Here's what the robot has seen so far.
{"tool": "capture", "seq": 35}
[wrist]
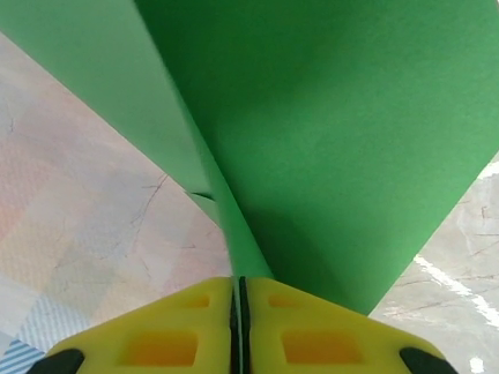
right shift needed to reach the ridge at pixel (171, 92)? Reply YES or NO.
NO
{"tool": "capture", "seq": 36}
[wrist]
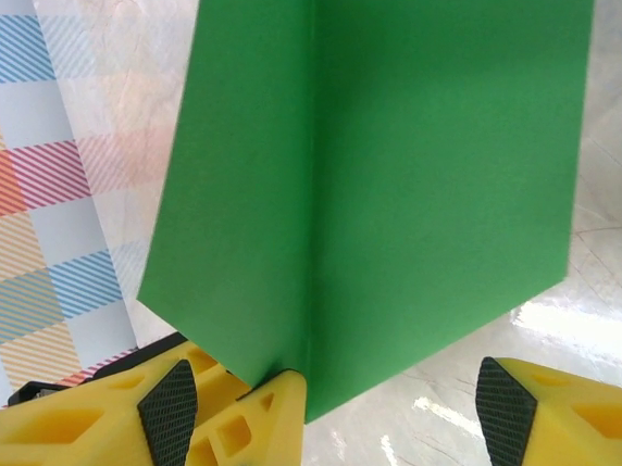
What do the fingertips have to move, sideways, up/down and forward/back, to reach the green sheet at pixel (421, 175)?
0.03 m to the right, 0.02 m up, 0.07 m forward
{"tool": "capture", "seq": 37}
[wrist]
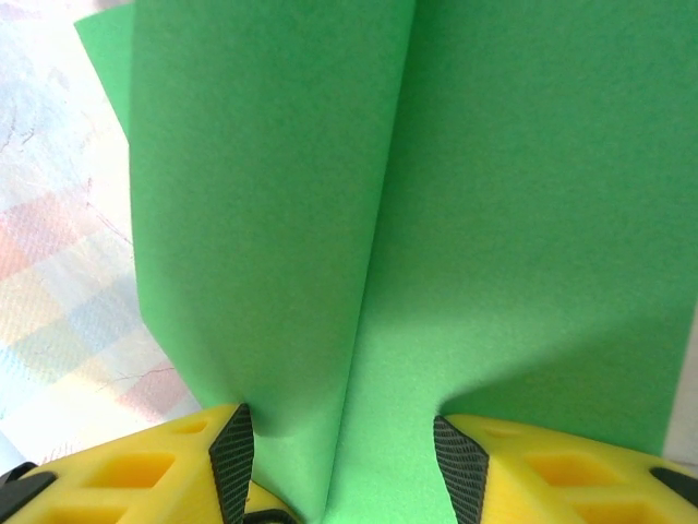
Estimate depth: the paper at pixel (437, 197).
0.06 m
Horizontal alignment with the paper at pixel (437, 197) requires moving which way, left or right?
Right
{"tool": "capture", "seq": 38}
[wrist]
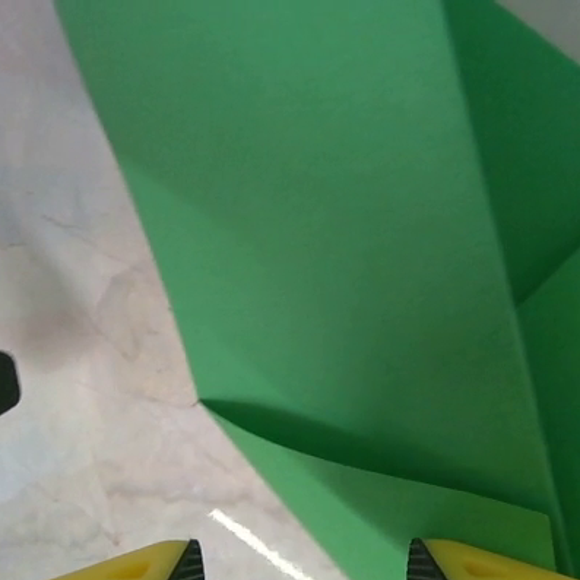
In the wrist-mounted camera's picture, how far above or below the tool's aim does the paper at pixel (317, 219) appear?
0.05 m up
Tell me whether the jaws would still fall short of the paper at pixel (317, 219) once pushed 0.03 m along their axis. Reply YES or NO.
YES
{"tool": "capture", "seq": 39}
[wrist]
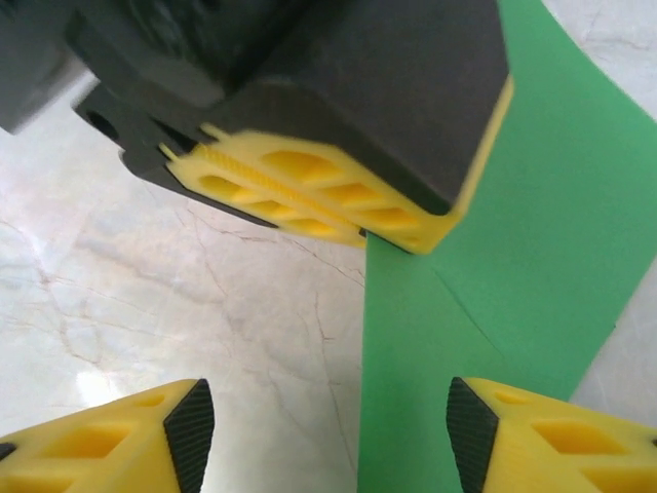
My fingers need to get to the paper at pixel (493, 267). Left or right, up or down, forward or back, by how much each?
0.06 m to the right, 0.00 m up, 0.06 m forward
